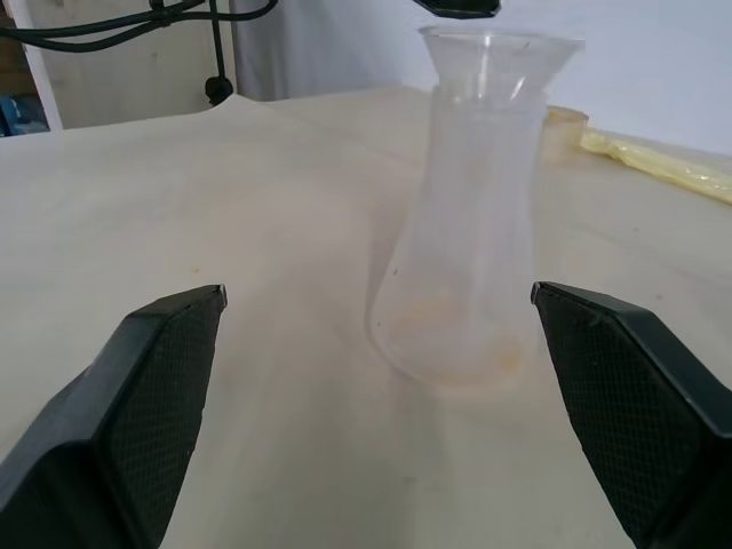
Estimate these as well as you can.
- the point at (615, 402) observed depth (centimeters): 7.1
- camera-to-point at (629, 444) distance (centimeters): 6.8
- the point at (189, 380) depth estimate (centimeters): 7.9
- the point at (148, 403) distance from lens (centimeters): 6.4
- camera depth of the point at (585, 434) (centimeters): 8.0
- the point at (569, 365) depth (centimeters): 8.7
